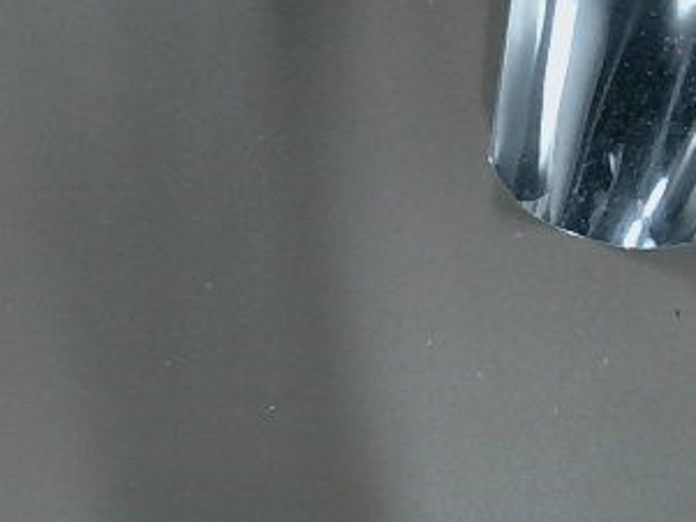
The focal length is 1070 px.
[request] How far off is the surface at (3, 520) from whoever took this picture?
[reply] Seen from the camera, the surface at (3, 520) lies at a depth of 358 millimeters.
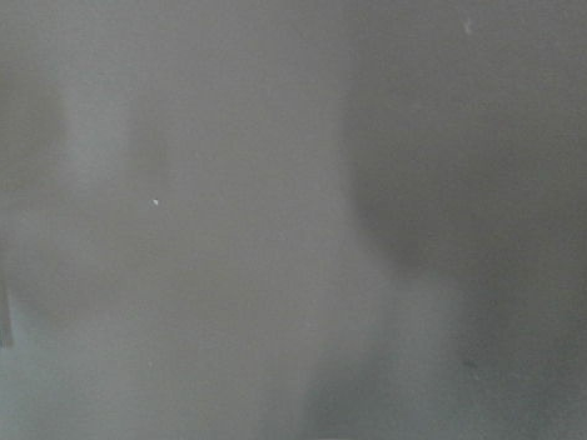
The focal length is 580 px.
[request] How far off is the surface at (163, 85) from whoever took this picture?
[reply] Seen from the camera, the surface at (163, 85) lies at a depth of 244 millimeters.
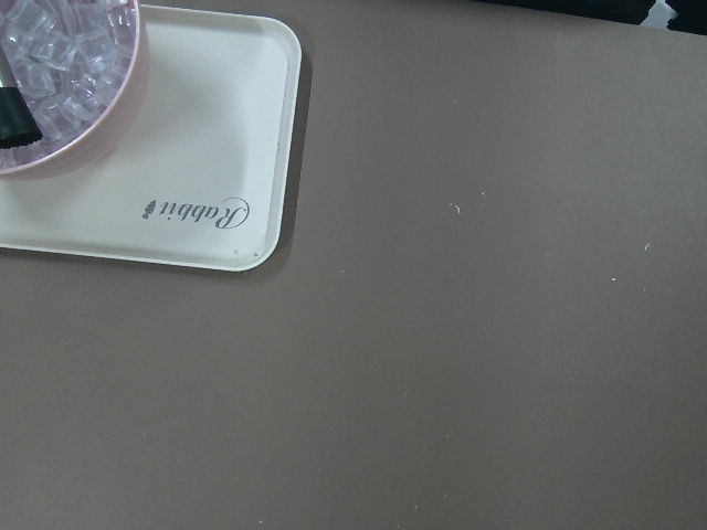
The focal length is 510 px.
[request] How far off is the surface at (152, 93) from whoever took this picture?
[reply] Seen from the camera, the surface at (152, 93) lies at a depth of 442 millimeters.
